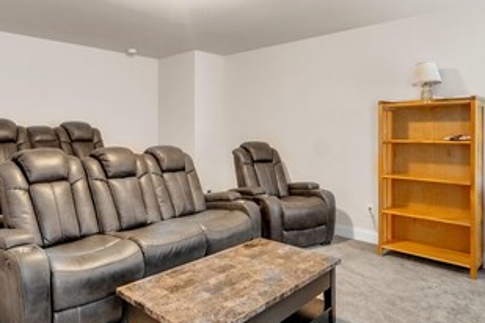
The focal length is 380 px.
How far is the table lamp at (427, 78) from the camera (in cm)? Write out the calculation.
Opposite edges: (427, 60), (427, 100)
Actual span ≈ 37.8 cm
Span in the image = 100 − 60 = 40 px
Depth = focal length × actual span ÷ span in the image = 380 × 37.8 ÷ 40 = 359.1 cm
